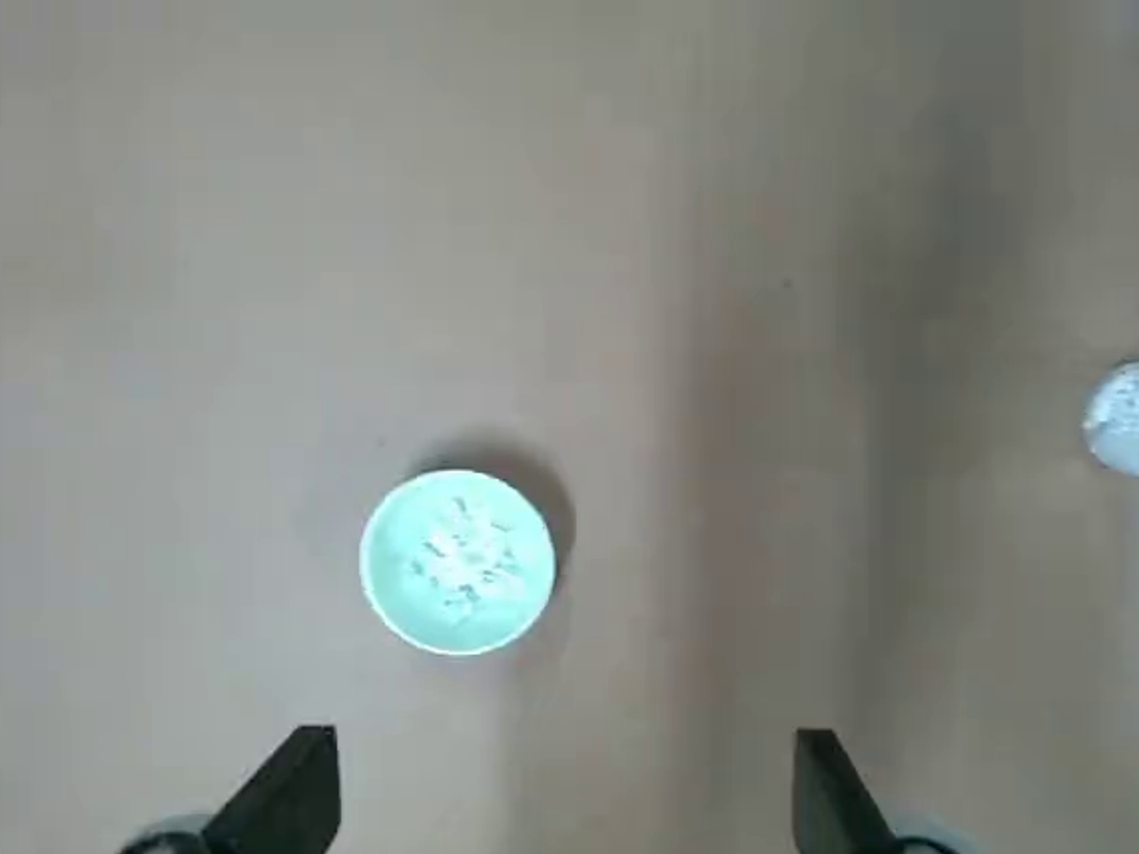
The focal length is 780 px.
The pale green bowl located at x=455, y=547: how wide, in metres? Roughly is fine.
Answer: 0.14 m
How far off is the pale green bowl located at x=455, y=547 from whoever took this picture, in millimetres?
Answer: 583 mm
